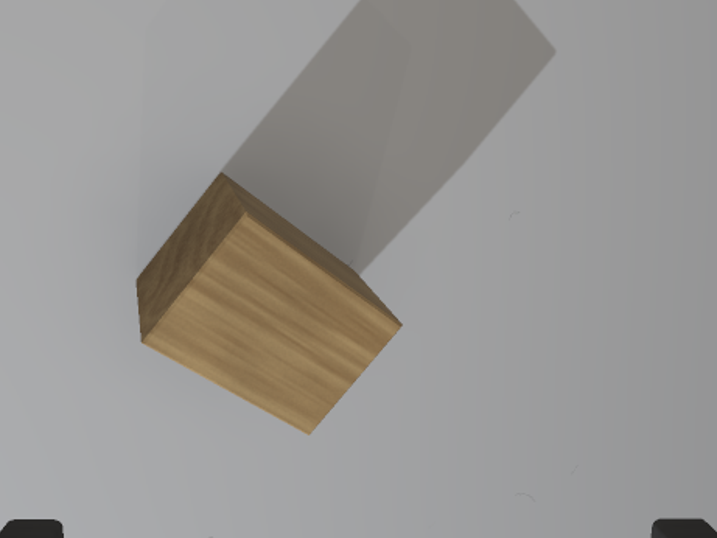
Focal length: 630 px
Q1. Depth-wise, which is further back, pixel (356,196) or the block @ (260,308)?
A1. pixel (356,196)

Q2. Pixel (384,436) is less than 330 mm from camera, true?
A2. yep

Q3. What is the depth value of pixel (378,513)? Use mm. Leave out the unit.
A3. 271

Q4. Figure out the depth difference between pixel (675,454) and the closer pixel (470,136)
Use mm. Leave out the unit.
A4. 107

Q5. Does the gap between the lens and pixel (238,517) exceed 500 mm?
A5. nope

